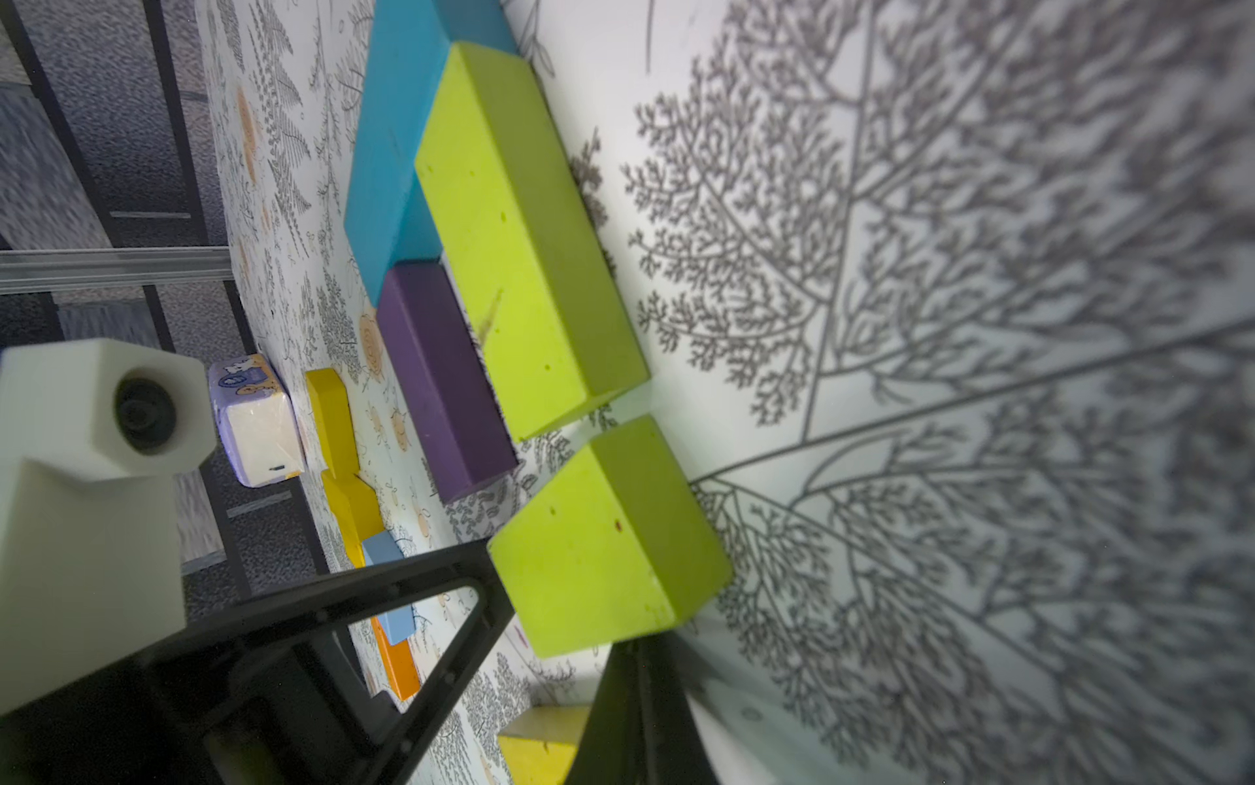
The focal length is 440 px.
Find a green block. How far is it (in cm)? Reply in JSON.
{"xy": [612, 562], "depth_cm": 7.4}
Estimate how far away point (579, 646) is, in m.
0.088
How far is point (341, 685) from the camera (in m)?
0.109
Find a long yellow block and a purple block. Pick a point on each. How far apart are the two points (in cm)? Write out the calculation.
Long yellow block: at (329, 396), depth ≈ 25.9 cm
Purple block: at (464, 437), depth ≈ 11.4 cm
Offset in the image plane ≈ 13.6 cm
Depth offset = 25.9 − 11.4 = 14.5 cm
Straight-line distance = √(offset in the image plane² + depth offset²) = √(13.6² + 14.5²) = 19.9 cm
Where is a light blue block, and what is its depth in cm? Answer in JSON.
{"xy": [389, 227], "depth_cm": 11.0}
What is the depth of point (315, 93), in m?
0.173
